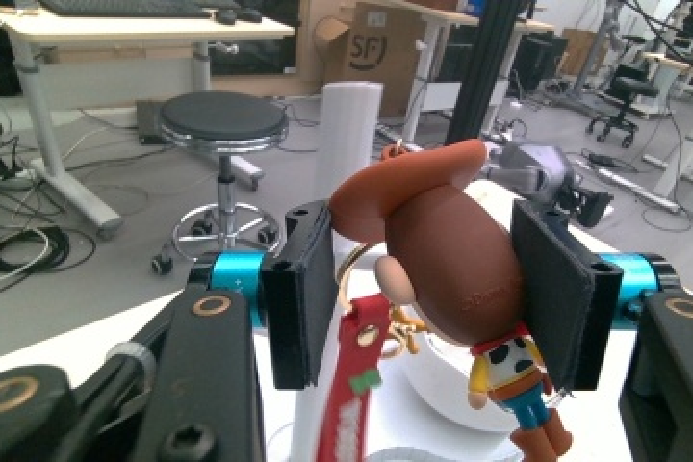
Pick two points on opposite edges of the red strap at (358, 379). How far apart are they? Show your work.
Actual size ≈ 1.9 cm
Edges: (335, 375), (378, 383)
Size in the image = √((378 − 335)² + (383 − 375)²) = 44 px
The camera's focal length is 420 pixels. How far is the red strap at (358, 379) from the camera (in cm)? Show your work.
Depth = focal length × actual size ÷ size in the image = 420 × 1.9 ÷ 44 = 18.1 cm
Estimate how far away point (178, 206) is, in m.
1.55
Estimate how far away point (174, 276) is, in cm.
127.1
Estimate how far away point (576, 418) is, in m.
0.36
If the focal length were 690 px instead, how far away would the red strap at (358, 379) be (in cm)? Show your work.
Depth = focal length × actual size ÷ size in the image = 690 × 1.9 ÷ 44 = 29.8 cm
